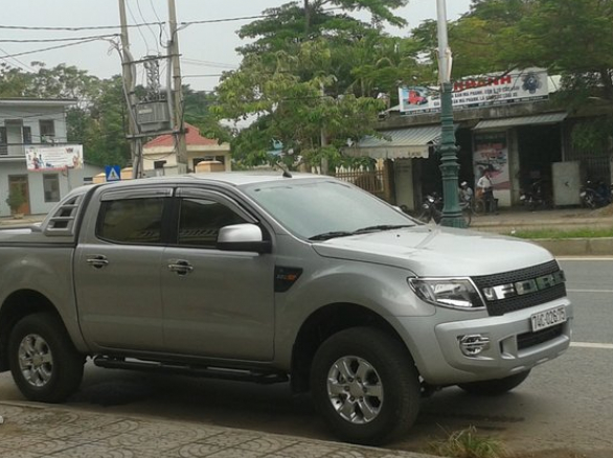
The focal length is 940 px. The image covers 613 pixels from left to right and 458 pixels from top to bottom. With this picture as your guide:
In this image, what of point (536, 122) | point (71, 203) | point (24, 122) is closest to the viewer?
point (71, 203)

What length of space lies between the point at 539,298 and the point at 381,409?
1267mm

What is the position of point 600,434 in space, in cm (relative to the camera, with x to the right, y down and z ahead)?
(186, 130, 595)

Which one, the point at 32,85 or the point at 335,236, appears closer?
the point at 335,236

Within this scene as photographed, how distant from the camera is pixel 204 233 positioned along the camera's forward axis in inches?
261

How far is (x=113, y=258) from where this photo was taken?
6.92 m

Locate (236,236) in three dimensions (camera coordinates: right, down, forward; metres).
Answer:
(-0.45, 0.05, 6.06)

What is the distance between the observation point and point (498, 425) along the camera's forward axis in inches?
249

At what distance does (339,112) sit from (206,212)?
980 inches

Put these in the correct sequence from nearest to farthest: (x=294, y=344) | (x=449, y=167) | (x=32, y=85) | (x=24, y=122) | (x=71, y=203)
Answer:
1. (x=294, y=344)
2. (x=71, y=203)
3. (x=449, y=167)
4. (x=24, y=122)
5. (x=32, y=85)

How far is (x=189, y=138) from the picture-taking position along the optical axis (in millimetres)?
61679

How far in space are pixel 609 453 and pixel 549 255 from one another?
4.49ft

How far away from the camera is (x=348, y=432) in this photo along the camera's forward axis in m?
5.76

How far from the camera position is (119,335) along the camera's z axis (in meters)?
6.94

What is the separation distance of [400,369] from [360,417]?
0.46 m

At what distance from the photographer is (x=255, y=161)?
105 ft

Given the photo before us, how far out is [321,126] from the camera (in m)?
31.6

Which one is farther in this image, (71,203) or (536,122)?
(536,122)

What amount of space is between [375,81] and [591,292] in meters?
19.2

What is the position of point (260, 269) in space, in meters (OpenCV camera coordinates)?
(-0.30, 0.27, 6.18)

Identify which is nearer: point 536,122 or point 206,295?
point 206,295

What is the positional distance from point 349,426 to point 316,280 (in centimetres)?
92

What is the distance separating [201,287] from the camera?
21.1 ft
